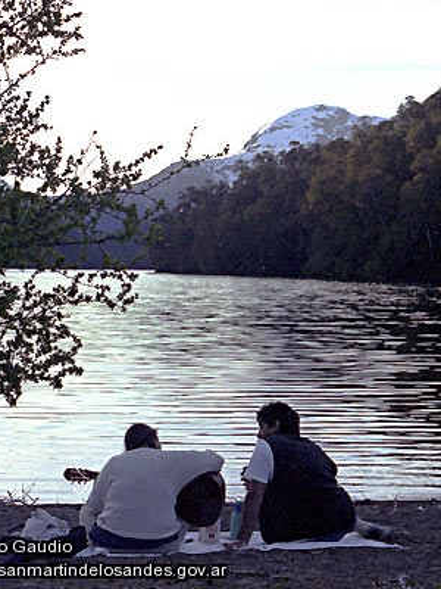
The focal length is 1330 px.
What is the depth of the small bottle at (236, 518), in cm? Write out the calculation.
Opposite edges: (237, 501), (234, 539)
True span ≈ 36.0 cm
Span in pixels = √((237 − 234)² + (539 − 501)²) = 38 px
Distance = focal length × true span ÷ span in pixels = 1330 × 36.0 ÷ 38 = 1260.0 cm
